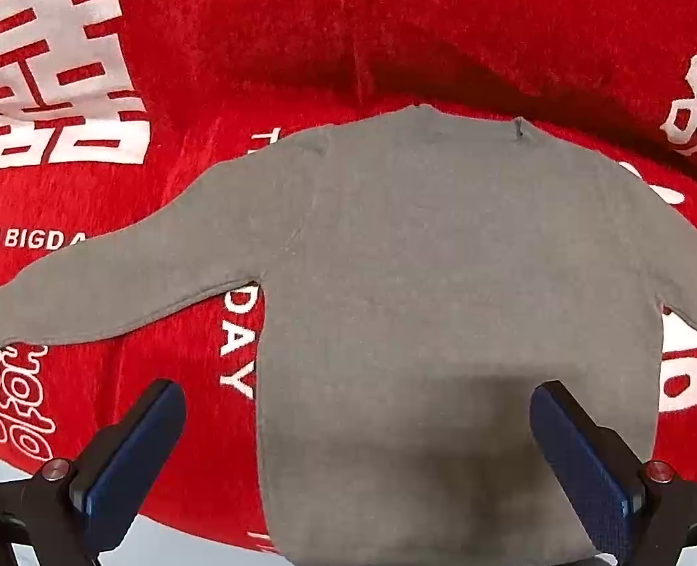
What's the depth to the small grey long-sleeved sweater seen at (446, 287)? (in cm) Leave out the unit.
37.9
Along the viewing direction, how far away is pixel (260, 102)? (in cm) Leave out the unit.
45.7
